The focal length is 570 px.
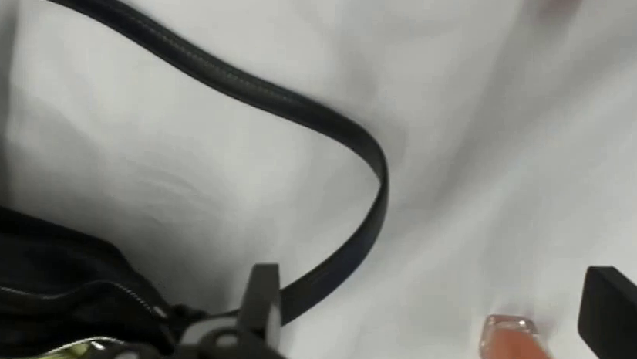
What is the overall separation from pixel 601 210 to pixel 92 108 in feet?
0.889

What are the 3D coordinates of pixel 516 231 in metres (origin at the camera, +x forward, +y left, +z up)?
(0.304, -0.107, -0.029)

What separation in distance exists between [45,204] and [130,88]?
0.270ft

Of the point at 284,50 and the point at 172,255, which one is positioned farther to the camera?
the point at 172,255

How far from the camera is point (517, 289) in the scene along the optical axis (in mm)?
314

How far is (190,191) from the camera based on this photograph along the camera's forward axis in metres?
0.305

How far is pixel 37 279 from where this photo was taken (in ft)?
0.815

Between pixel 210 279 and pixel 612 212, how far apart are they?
0.222 m

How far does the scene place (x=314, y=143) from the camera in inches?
11.60

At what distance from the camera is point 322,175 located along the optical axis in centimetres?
30.0

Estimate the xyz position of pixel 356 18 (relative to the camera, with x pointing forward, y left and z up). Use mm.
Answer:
(276, -18, 77)

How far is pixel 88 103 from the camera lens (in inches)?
11.47

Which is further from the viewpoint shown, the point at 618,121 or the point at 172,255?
the point at 172,255

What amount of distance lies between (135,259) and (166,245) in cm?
2.0

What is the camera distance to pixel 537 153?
0.956ft

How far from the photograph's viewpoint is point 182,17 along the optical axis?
278 millimetres
